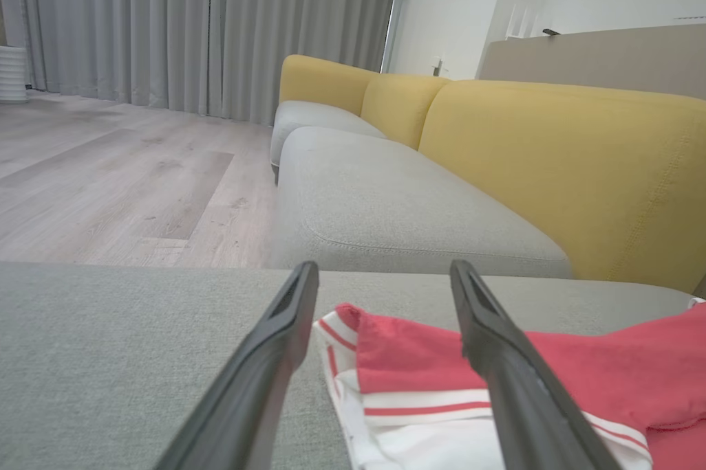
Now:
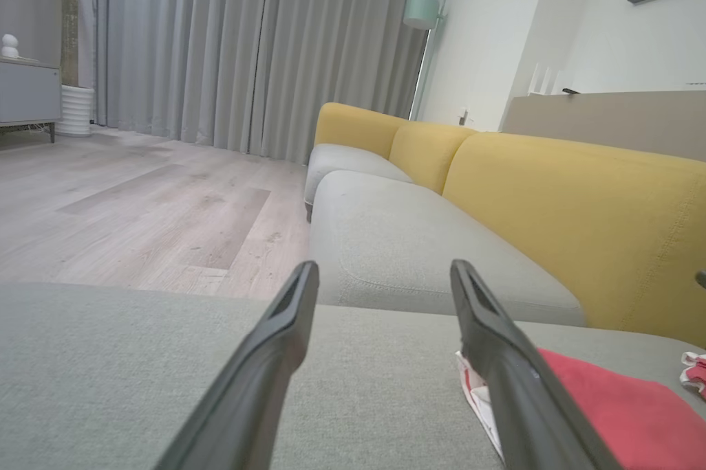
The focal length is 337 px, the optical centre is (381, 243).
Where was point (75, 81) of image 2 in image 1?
[2, 39]
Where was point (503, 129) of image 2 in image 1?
[481, 76]
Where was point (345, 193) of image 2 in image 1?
[311, 148]
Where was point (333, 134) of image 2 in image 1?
[298, 90]
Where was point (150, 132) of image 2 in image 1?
[96, 96]
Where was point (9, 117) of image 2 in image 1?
out of view
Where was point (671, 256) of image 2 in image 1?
[664, 200]
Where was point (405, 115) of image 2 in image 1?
[376, 67]
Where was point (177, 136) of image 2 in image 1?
[127, 99]
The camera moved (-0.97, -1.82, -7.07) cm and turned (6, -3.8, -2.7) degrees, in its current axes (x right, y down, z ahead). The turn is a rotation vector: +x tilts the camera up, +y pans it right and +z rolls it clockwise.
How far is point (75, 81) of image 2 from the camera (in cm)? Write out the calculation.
Same point in image 1: (2, 39)
Lens distortion: too large to triangulate
Depth ≈ 234.9 cm
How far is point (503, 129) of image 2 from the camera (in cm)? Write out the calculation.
Same point in image 1: (481, 76)
Lens distortion: small
Corrected for the turn = (481, 76) rotated by (-6, 3.8, 2.7) degrees = (508, 120)
Parallax in y = 120 − 129 = -9 px, too small to triangulate
Depth ≈ 181.4 cm
